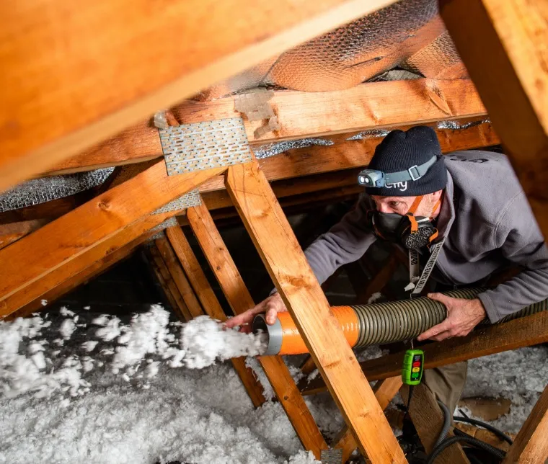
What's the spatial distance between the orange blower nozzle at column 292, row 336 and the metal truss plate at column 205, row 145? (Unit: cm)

about 62.8 centimeters

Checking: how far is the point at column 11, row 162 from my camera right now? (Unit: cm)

about 81.5 centimeters

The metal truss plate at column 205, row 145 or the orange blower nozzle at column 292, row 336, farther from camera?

the orange blower nozzle

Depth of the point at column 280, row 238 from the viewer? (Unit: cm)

about 158.2 centimeters

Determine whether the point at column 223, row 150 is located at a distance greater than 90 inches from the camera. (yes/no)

no

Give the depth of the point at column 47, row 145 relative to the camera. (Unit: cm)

about 82.1 centimeters

